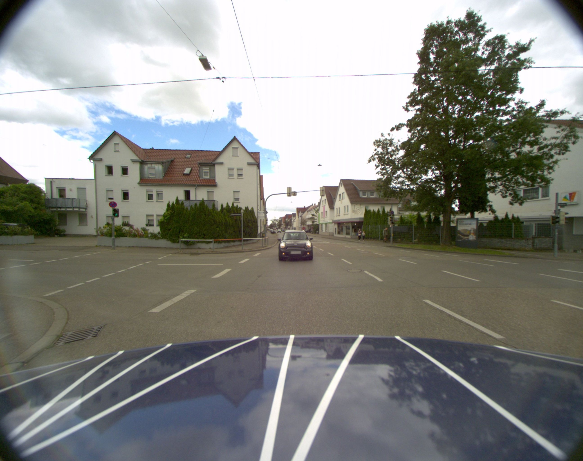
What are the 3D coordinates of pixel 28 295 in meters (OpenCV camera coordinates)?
(-6.99, 1.66, 5.42)

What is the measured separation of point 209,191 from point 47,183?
17.6 metres

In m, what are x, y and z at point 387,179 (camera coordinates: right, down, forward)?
(7.69, -4.31, 16.64)

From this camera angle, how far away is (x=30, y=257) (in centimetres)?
1059

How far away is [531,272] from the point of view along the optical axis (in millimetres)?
8554

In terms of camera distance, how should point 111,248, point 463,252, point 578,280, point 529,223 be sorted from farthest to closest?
point 529,223 → point 463,252 → point 111,248 → point 578,280

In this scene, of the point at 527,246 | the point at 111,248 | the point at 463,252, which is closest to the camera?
the point at 111,248

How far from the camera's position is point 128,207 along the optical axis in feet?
78.7

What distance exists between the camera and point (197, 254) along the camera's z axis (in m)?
13.2

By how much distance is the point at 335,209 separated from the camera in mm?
48939

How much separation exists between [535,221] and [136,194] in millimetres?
42869

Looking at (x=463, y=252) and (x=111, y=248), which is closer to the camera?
(x=111, y=248)

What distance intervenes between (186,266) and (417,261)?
38.8 ft

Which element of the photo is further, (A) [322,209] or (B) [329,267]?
(A) [322,209]

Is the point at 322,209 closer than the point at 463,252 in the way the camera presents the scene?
No

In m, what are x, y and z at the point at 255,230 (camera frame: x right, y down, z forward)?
(-4.30, -0.28, 23.83)

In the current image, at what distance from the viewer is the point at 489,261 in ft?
38.5

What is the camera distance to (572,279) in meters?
7.20

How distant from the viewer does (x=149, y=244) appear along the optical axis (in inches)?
580

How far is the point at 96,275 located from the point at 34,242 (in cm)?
1370

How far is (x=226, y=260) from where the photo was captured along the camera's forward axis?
11768 mm

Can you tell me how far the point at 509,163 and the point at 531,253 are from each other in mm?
7422

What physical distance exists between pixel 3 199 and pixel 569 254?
4914 centimetres
